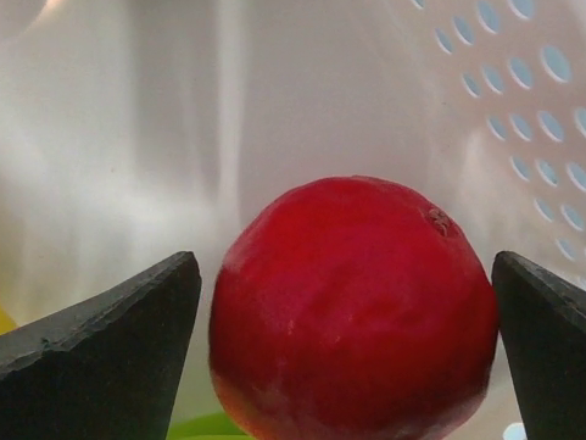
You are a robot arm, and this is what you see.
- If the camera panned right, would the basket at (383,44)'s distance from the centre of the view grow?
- no
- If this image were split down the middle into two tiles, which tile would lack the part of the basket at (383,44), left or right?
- left
